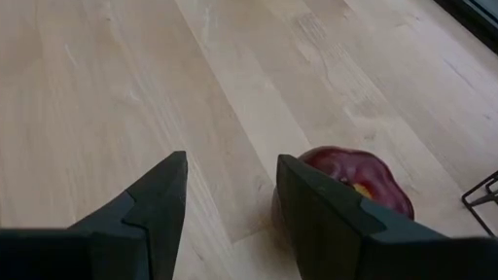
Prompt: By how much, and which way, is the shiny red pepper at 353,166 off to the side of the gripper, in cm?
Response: 6.9 cm to the right, approximately.

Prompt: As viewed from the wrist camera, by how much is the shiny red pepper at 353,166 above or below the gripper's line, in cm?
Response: Nudge it 3.1 cm down.

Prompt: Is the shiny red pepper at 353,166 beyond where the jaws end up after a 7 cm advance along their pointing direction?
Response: nope

